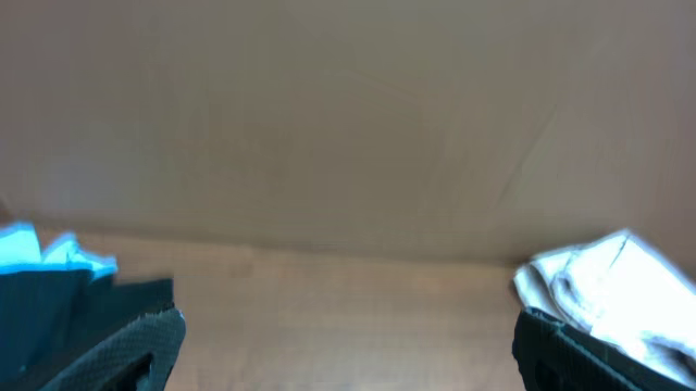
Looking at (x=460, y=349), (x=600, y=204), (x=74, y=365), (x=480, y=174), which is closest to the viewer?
(x=74, y=365)

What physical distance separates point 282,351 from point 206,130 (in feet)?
1.045

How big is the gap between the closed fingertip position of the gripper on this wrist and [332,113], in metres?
0.416

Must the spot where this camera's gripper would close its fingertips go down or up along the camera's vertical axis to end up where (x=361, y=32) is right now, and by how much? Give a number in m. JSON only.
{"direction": "up", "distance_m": 0.231}

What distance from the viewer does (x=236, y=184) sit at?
0.548m

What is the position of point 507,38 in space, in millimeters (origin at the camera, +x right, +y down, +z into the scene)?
(196, -197, 434)

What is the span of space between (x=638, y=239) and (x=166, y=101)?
2.862ft

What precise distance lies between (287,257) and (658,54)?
615 millimetres

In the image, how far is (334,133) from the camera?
0.503 metres

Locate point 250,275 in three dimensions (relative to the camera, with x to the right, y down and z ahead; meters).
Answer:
(-0.160, 0.127, 0.572)

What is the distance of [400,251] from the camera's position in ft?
2.177

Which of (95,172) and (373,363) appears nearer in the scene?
(373,363)

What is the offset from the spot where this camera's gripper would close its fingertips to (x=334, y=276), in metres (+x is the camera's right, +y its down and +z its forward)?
(-0.024, 0.102, 0.507)

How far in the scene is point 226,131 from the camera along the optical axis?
1.616 feet

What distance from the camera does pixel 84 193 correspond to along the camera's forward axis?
0.547m

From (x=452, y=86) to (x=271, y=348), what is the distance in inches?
16.78

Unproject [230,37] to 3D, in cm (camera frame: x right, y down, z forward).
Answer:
(-14.1, -18.9, 41.5)

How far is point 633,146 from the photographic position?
0.552m

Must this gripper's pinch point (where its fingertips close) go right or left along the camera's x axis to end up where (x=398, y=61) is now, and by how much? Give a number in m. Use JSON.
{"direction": "right", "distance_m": 0.063}

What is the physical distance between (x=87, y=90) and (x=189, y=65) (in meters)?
0.140

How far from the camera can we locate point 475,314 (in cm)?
58.5

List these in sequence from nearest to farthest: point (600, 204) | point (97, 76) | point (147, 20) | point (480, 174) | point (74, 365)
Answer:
point (74, 365), point (147, 20), point (97, 76), point (480, 174), point (600, 204)

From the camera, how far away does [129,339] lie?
0.242 ft

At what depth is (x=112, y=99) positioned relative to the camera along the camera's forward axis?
1.491 ft

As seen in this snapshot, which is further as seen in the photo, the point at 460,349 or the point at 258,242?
the point at 258,242

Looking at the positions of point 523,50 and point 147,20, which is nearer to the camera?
point 147,20
